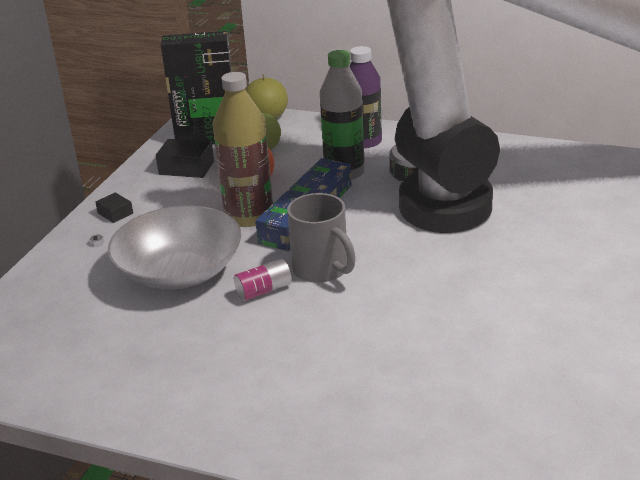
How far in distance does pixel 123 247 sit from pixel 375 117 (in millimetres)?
437

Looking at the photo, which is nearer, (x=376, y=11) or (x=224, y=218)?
(x=224, y=218)

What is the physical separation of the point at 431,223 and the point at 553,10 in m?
0.300

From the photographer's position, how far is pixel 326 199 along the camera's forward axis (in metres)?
1.220

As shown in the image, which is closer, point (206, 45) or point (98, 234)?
point (98, 234)

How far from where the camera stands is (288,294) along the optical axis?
119.4 cm

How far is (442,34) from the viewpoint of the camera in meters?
1.151

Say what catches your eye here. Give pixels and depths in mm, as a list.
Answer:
- block (114,207): 1348 mm
- bottle (342,114): 1358 mm

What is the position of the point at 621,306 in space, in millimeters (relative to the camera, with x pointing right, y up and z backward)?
(342, -75, -1138)

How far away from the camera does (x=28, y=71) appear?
1.680 m

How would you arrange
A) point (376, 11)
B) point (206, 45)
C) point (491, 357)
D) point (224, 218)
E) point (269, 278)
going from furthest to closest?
point (376, 11) → point (206, 45) → point (224, 218) → point (269, 278) → point (491, 357)

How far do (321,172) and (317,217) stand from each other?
5.55 inches

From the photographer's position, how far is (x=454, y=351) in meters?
1.089

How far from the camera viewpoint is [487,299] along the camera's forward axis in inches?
45.80

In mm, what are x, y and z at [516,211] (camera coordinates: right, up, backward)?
(258, 37, -1320)

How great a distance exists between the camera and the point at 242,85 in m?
1.239

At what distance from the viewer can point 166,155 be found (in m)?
1.435

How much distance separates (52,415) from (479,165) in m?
0.590
